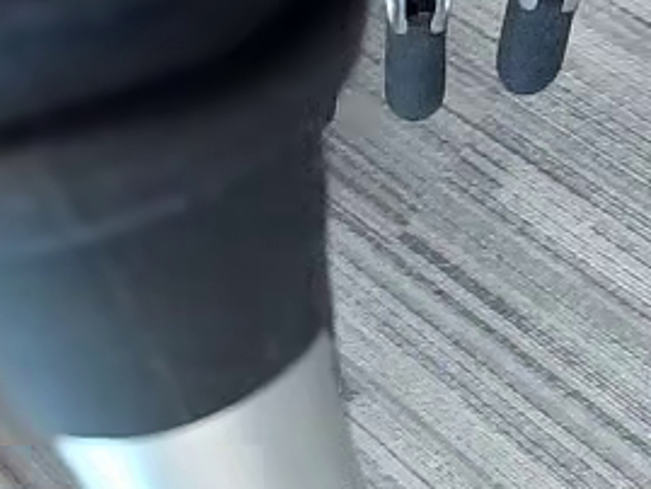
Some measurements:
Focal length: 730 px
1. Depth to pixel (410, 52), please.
Somewhere near 6.8in.
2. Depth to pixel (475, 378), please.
Somewhere near 22.1in.
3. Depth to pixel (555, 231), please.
Somewhere near 21.6in.
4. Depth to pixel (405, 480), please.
Somewhere near 22.6in.
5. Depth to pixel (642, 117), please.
Somewhere near 21.1in.
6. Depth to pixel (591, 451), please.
Somewhere near 20.8in.
